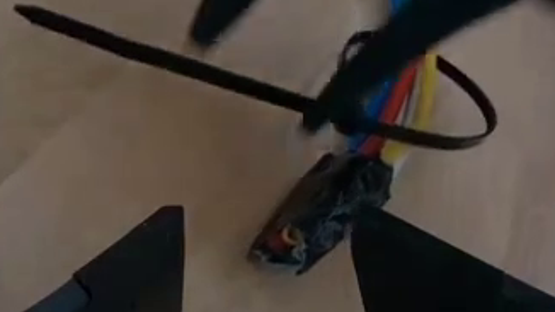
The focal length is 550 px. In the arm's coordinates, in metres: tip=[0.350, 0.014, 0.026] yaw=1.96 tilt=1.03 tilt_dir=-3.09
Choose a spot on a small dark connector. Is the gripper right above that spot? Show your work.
Small dark connector: at (320, 213)
Spot straight below the gripper: (211, 275)
Gap right in the picture ≈ 0.022 m
Gap up in the picture ≈ 0.015 m
Picture right, in the arm's axes = (cos(yaw), sin(yaw)) = (cos(1.96), sin(1.96)) = (-0.379, 0.925)
Picture up, in the arm's axes = (-sin(yaw), cos(yaw)) = (-0.925, -0.379)
Move = gap right * picture right + gap up * picture up = 0.022 * (-0.379, 0.925) + 0.015 * (-0.925, -0.379) = (-0.022, 0.015) m
New position = tip + move = (0.350, 0.014) + (-0.022, 0.015) = (0.328, 0.029) m
Length of the move = sqrt((-0.022)^2 + 0.015^2) = 0.027 m
Lined up (within 0.02 m)? 0.027 >= 0.02, so no
